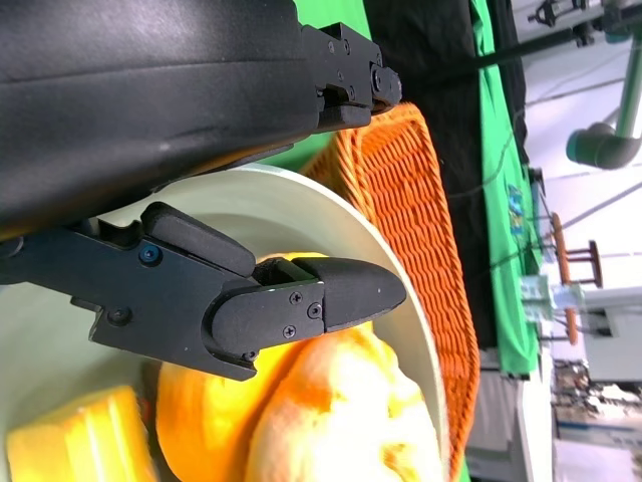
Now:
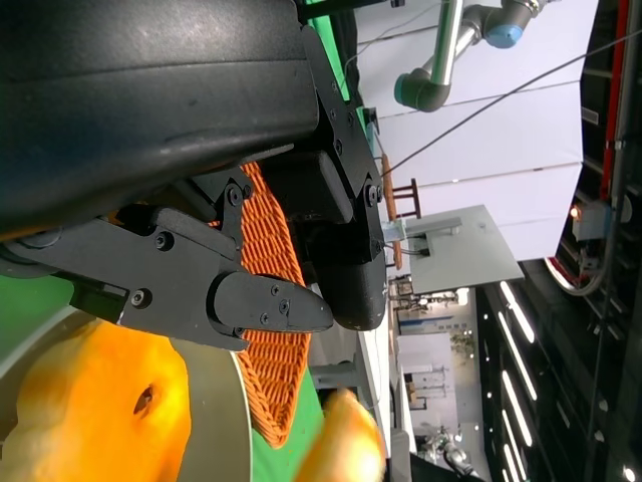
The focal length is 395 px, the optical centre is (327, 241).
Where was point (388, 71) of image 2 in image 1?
[559, 129]
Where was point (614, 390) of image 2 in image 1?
out of view
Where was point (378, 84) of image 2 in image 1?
[546, 143]
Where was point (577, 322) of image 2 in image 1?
out of view
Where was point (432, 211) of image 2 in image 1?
[611, 287]
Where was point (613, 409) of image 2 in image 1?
out of view
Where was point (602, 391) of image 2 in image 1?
out of view
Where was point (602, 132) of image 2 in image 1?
out of view
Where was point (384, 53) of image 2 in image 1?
[554, 111]
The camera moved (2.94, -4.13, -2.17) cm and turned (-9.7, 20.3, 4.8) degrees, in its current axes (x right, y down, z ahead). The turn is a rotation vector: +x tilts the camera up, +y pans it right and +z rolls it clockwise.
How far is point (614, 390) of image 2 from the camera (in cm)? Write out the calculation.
Same point in image 1: out of view, so can't triangulate
Estimated depth: about 409.0 cm
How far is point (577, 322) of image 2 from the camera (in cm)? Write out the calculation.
Same point in image 1: out of view, so can't triangulate
Estimated depth: about 475.2 cm
